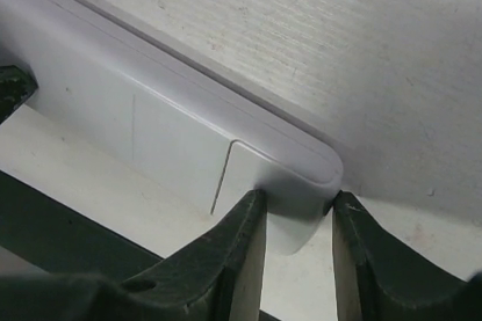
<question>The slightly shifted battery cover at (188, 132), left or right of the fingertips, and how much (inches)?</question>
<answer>left: 1.3 in</answer>
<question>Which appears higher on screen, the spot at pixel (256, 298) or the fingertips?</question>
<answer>the fingertips</answer>
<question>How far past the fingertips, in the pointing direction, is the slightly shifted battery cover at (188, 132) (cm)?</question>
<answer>approximately 1.0 cm</answer>
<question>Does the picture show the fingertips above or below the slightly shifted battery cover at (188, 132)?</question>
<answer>below</answer>
